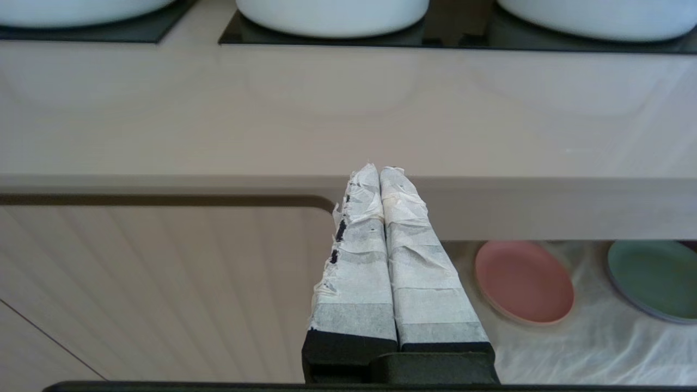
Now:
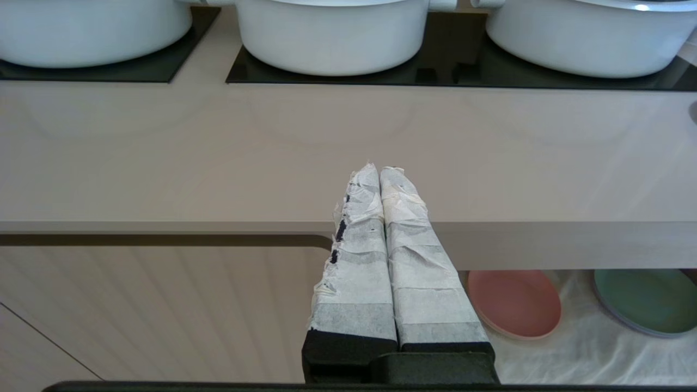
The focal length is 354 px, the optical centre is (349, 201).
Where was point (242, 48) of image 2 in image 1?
[236, 11]
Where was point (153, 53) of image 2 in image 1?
[142, 17]
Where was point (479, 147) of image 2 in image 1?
[492, 105]
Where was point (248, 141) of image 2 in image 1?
[240, 98]
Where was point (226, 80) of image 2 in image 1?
[219, 41]
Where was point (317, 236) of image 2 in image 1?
[315, 197]
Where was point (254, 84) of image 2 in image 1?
[249, 46]
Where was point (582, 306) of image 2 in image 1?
[596, 292]
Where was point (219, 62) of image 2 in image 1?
[212, 24]
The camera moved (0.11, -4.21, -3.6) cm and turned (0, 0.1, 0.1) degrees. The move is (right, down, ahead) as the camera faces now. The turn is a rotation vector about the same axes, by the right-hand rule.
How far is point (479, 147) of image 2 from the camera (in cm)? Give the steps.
Same point in image 1: (492, 105)
Lens distortion: small
Without the rotation = (492, 105) rotated by (0, -0.1, -0.1) degrees = (491, 105)
Disparity in y = 105 − 147 = -42 px
Pixels from centre = 105 − 201 = -96 px
Depth = (focal length × move down − pixels from centre × move ahead) ÷ disparity = (354 × (-4.21) − (-96) × (-3.6)) ÷ (-42) = (-1490.34 − 345.6) ÷ (-42) = -1835.94 ÷ (-42) = 43.7 cm
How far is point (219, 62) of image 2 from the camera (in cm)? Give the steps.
Same point in image 1: (212, 24)
Lens distortion: small
Without the rotation = (212, 24) rotated by (0, -0.1, -0.1) degrees = (211, 24)
Disparity in y = 24 − 62 = -38 px
Pixels from centre = 24 − 201 = -177 px
Depth = (focal length × move down − pixels from centre × move ahead) ÷ disparity = (354 × (-4.21) − (-177) × (-3.6)) ÷ (-38) = (-1490.34 − 637.2) ÷ (-38) = -2127.54 ÷ (-38) = 56.0 cm
